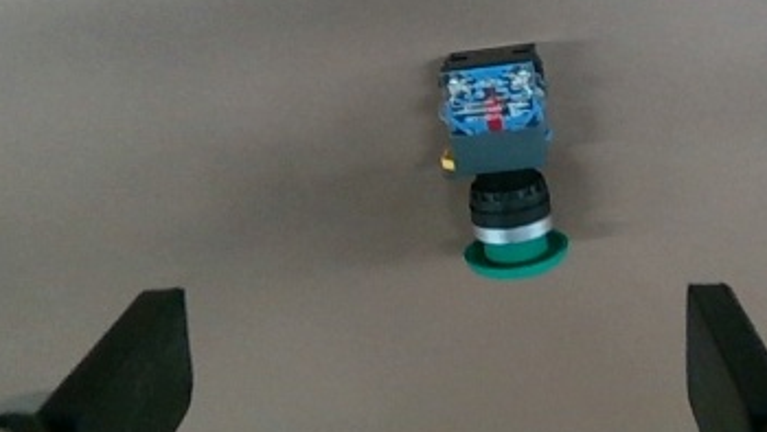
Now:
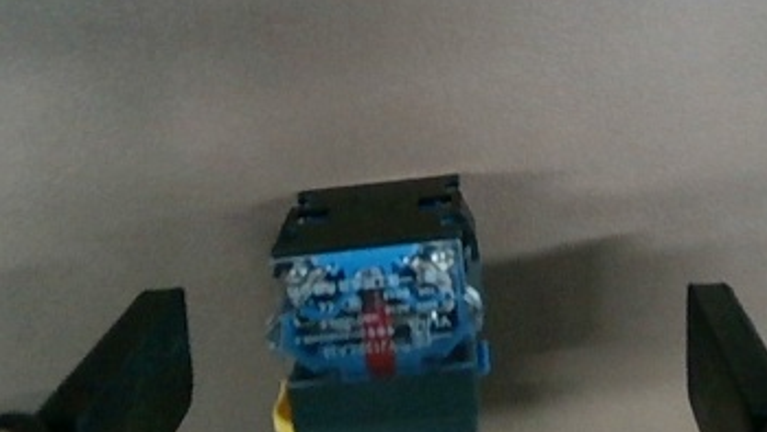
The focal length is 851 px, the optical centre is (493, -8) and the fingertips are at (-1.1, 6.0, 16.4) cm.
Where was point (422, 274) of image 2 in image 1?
[514, 81]
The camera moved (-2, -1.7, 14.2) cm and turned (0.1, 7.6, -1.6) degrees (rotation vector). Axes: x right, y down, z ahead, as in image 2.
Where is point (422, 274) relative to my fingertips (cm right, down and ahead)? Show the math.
Same point in image 1: (514, 81)
Lens distortion: small
With the camera's turn undone = (514, 81) rotated by (-0.1, -7.6, 1.6) degrees = (398, 82)
Parallax in y = 82 - 274 = -192 px
Pixels from centre = 82 - (-8) = 90 px
Depth = (focal length * move down - pixels from centre * move ahead) / parallax = (851 * (-1.7) - 90 * 14.2) / (-192) = (-1446.7 - 1278) / (-192) = -2724.7 / (-192) = 14.2 cm
Right of the camera = (x - centre x) * depth / focal length = (422 - 493) * 14.2 / 851 = -1.2 cm
Down from the camera = (y - centre y) * depth / focal length = (274 - (-8)) * 14.2 / 851 = 4.7 cm
Offset = (right, down, depth) - fingertips = (-1.2, 4.7, 14.2) - (-1.1, 6.0, 16.4) = (-0.1, -1.3, -2.2) cm
Between the fingers? maybe
